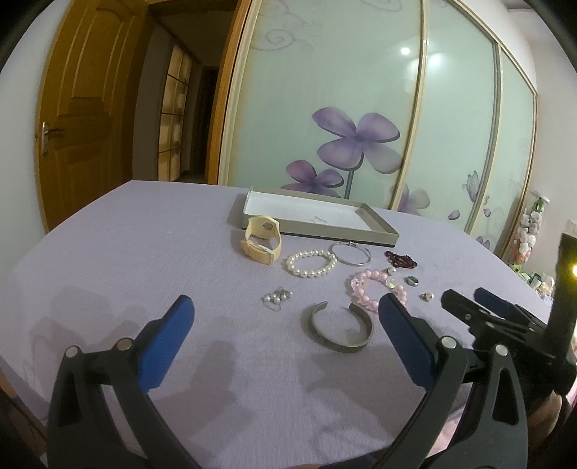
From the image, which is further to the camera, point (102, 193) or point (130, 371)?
point (102, 193)

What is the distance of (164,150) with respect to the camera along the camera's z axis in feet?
7.989

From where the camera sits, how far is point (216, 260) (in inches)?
10.72

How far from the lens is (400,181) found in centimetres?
96.1

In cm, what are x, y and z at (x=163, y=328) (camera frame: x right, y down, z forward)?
(-5.1, 3.8, 7.5)

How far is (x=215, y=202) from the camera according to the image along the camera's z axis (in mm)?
451

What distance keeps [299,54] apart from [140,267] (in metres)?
0.918

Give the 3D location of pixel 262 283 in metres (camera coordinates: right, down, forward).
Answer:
(-0.029, 0.055, 0.248)

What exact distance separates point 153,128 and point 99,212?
88.53 inches

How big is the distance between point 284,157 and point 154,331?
2.893ft

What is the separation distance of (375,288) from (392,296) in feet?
0.624

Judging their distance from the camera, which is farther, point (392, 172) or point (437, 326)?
point (392, 172)

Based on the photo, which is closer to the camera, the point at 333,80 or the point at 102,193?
the point at 333,80

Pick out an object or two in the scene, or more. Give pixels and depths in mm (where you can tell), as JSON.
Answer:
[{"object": "thin silver bangle", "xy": [351, 253]}, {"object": "beige watch", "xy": [260, 240]}, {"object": "pink bead bracelet", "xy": [375, 285]}, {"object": "shallow grey tray", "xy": [382, 231]}, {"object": "cloth-covered table", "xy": [144, 253], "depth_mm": 250}, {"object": "white pearl bracelet", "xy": [311, 263]}]

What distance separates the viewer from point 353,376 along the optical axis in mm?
154

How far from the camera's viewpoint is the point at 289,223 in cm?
36.0

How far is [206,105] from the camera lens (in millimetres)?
3160

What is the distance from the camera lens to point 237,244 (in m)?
0.315
